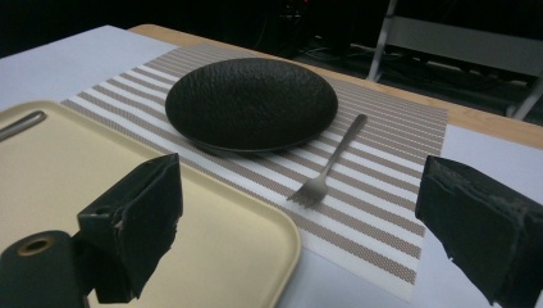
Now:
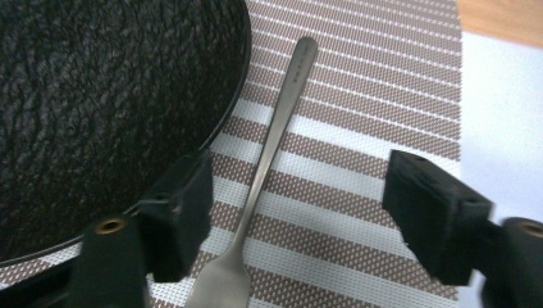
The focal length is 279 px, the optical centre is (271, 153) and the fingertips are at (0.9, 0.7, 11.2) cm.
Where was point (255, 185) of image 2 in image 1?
[332, 160]
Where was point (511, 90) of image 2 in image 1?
[471, 149]
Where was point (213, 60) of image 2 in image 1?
[319, 113]
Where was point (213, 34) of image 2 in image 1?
[320, 105]
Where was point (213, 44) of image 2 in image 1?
[320, 108]
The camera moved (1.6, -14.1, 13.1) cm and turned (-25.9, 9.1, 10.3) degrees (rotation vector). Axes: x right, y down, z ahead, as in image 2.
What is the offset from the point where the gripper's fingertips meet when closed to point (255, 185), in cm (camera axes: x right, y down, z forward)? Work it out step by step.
Match in image 1: (332, 160)
Lens distortion: small
Corrected for the turn = (332, 160) rotated by (25.9, -9.1, -10.3) degrees = (278, 20)
Shift in y = 20 - 185 = -165 px
Pixels from centre = 20 - 153 = -133 px
Depth = (focal length * move down - pixels from centre * move ahead) / shift = (279 * (-14.1) - (-133) * 13.1) / (-165) = (-3933.9 - (-1742.3)) / (-165) = -2191.6 / (-165) = 13.3 cm
Right of the camera = (x - centre x) * depth / focal length = (255 - 271) * 13.3 / 279 = -0.8 cm
Down from the camera = (y - centre y) * depth / focal length = (185 - 153) * 13.3 / 279 = 1.5 cm
From the fingertips = (right, down, depth) - fingertips = (-0.8, 1.5, 13.3) - (0.9, 0.7, 11.2) = (-1.7, 0.8, 2.1) cm
Between the fingers? no
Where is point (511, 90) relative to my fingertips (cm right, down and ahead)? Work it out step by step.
Match in image 1: (471, 149)
Lens distortion: small
Corrected for the turn = (471, 149) rotated by (25.9, -9.1, -10.3) degrees = (417, -15)
Shift in y = -15 - 90 = -105 px
Pixels from centre = -15 - 153 = -168 px
Depth = (focal length * move down - pixels from centre * move ahead) / shift = (279 * (-14.1) - (-168) * 13.1) / (-105) = (-3933.9 - (-2200.8)) / (-105) = -1733.1 / (-105) = 16.5 cm
Right of the camera ~ 14.4 cm
Down from the camera ~ -3.8 cm
From the fingertips = (right, down, depth) - fingertips = (14.4, -3.8, 16.5) - (0.9, 0.7, 11.2) = (13.5, -4.5, 5.3) cm
Between the fingers? no
